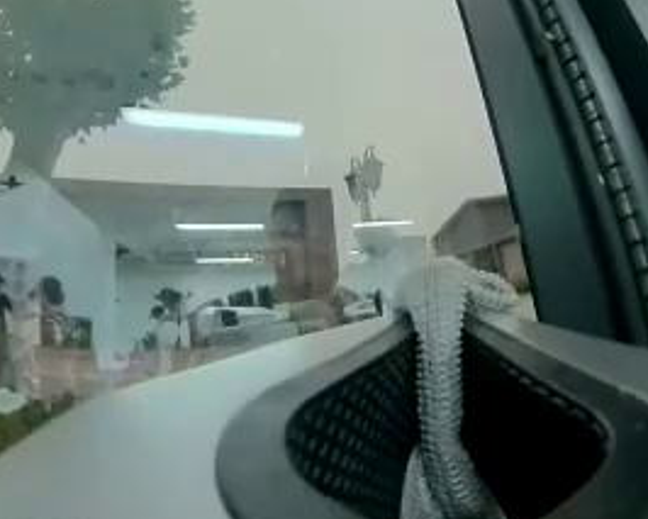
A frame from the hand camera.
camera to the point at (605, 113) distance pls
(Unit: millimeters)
approximately 150 mm
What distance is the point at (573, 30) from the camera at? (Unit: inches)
approximately 6.2 in
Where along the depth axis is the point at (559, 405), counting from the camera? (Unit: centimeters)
approximately 6.6 cm
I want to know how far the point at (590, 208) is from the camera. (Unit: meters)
approximately 0.164 m
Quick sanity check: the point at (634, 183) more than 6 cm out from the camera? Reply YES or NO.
YES
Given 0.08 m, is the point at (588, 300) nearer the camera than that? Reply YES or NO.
NO
